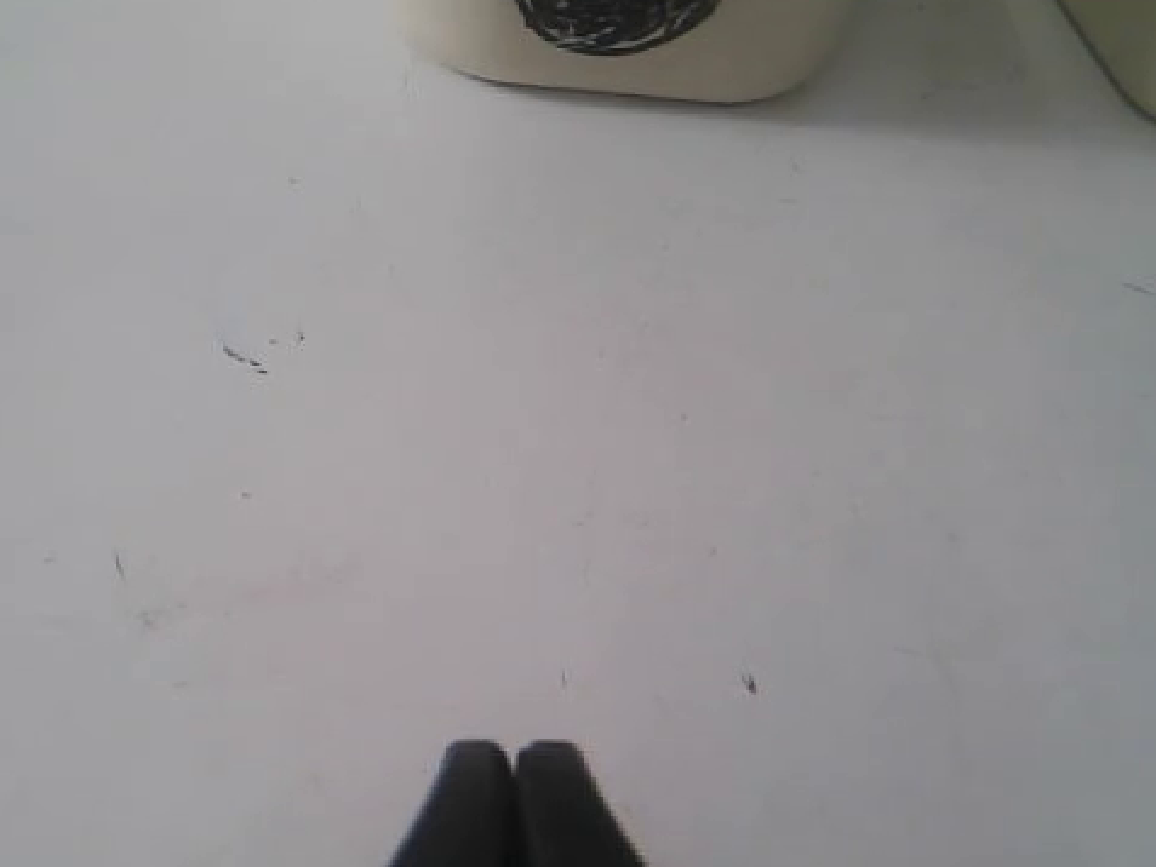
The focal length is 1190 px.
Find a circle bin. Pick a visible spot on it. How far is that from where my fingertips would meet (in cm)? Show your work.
Where the fingertips would meet: pixel (511, 828), depth ≈ 12.0 cm
Circle bin: pixel (621, 37), depth ≈ 38.1 cm
Ahead = object depth - fingertip depth = 38.1 - 12.0 = 26.1 cm
Right of the fingertips ≈ 3.9 cm
Down from the fingertips ≈ -18.2 cm
Total distance = √(ahead² + right² + down²) = √(26.1² + 3.9² + (-18.2)²) = 32.1 cm
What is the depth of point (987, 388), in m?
0.328
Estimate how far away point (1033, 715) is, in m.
0.256
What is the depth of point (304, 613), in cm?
25.4
